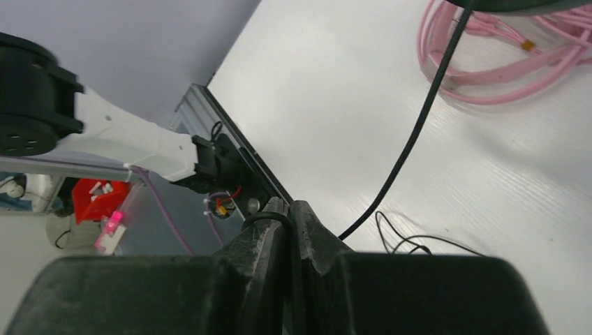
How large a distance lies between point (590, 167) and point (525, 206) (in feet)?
0.224

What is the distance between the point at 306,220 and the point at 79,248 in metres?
2.768

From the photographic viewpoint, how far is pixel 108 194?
835 millimetres

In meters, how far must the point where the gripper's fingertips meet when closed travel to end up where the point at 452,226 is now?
0.307

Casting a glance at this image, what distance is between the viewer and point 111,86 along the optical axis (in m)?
0.637

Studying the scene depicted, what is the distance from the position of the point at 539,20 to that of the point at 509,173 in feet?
0.579

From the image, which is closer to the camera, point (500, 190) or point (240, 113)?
point (500, 190)

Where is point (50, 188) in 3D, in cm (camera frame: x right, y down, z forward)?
(-100.7, 9.4, 123.3)

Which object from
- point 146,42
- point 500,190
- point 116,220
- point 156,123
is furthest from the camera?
point 116,220

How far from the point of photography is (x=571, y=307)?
30.3 cm

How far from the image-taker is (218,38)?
0.701m

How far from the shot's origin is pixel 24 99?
0.254 meters

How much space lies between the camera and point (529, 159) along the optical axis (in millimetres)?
338

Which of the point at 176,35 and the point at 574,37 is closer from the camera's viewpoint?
the point at 574,37

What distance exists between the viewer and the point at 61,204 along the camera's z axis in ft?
4.292

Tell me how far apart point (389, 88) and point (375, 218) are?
0.193m

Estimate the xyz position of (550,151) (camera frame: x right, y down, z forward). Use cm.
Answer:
(28.3, -1.7, 32.8)

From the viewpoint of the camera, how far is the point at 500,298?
31mm

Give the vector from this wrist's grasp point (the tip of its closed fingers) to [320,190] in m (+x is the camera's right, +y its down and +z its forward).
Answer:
(0.046, 0.022, 0.346)

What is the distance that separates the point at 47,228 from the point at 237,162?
2.446 m

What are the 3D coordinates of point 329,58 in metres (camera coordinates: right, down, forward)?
(0.061, -0.186, 0.517)

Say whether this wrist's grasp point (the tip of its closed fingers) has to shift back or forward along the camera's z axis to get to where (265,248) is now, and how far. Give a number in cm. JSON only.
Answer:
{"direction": "back", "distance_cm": 6.6}

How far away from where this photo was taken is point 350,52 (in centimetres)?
49.4

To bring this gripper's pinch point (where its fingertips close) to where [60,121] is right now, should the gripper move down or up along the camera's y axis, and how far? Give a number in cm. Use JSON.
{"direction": "up", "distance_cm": 6.0}

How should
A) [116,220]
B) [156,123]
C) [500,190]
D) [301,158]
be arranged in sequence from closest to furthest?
[500,190]
[301,158]
[156,123]
[116,220]

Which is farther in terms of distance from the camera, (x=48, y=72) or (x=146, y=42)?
(x=146, y=42)

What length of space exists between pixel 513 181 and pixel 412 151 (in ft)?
0.394
